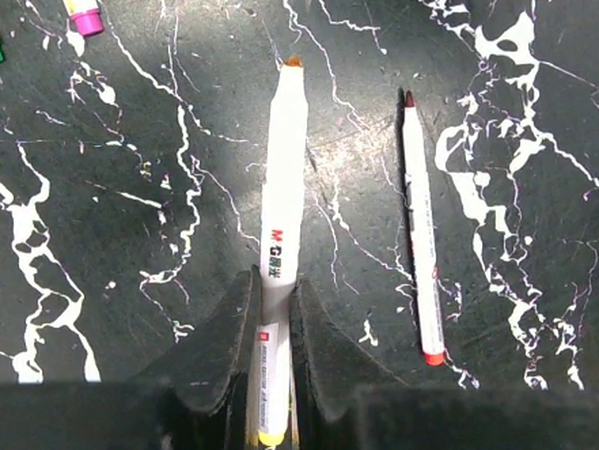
Question: Depth of the spot at pixel <208, 158> from the viewer?
A: 8.7 inches
B: 17.4 inches
Answer: A

Question: Please tell me the depth of the spot at pixel <542, 136> as seen from the camera.
A: 9.8 inches
B: 37.2 inches
C: 19.1 inches
D: 72.7 inches
Answer: A

Question: If I'm looking through this camera, how far away is the spot at pixel <560, 102>?
A: 9.6 inches
B: 4.5 inches
Answer: A

Question: Depth to the spot at pixel <33, 242>, please.
A: 16.9 inches
B: 8.6 inches
Answer: B

